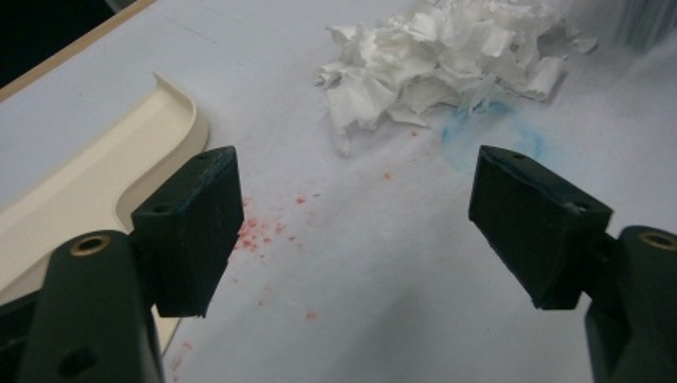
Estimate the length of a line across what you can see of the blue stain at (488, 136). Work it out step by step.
Actual size ~ 4.5 cm
Edge pixels: (443, 146), (536, 126)
Size in pixels = sqrt((536 - 443)**2 + (146 - 126)**2) = 95 px
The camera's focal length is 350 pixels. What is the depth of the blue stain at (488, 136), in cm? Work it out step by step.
Distance from the camera = focal length * actual size / size in pixels = 350 * 4.5 / 95 = 16.6 cm
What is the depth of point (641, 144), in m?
0.15
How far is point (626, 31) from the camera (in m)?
0.18
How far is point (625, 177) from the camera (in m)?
0.14
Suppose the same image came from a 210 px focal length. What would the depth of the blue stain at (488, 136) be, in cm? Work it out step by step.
Distance from the camera = focal length * actual size / size in pixels = 210 * 4.5 / 95 = 9.9 cm
